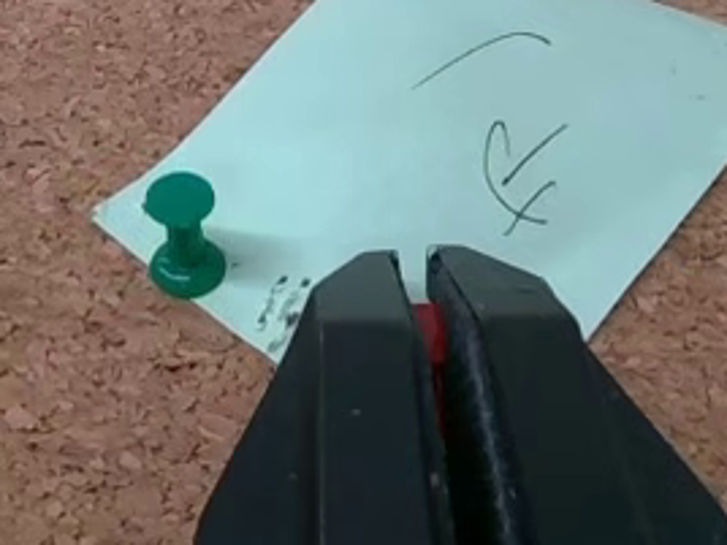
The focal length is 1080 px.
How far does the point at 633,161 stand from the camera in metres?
0.121

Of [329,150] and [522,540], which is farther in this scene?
[329,150]

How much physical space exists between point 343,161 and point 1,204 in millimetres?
38

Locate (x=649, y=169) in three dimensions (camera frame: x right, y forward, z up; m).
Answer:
(0.032, 0.120, 0.012)

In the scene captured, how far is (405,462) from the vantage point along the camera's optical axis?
7.0 centimetres

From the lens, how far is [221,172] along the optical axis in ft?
0.388

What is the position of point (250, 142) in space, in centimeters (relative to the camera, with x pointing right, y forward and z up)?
(-1.3, 12.1, 1.5)

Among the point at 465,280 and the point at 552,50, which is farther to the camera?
the point at 552,50

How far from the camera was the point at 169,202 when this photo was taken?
0.335ft

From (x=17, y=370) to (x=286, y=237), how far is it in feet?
0.100

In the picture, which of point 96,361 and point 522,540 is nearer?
point 522,540

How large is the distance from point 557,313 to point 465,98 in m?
0.045

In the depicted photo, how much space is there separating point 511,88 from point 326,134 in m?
0.023

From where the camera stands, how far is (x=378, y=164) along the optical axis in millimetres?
119

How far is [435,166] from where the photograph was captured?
11.9cm

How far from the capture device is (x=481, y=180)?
11.8cm

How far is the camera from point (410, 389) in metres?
0.077

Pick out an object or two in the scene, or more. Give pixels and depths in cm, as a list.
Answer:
- red pin (427, 326): 9.1 cm
- thin green note (473, 142): 12.1 cm
- green pin (177, 231): 10.3 cm
